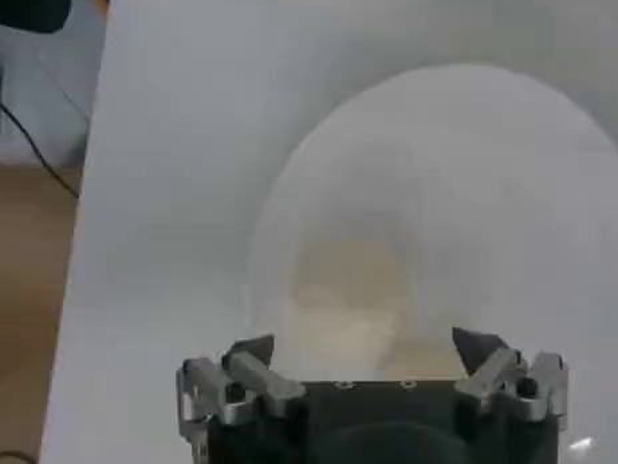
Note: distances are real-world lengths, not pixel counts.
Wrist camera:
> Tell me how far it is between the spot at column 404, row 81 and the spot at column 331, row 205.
9.5 centimeters
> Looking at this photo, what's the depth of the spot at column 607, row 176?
30.6 centimeters
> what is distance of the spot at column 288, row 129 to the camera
29.9 centimeters
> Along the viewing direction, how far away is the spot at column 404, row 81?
28.5 centimeters
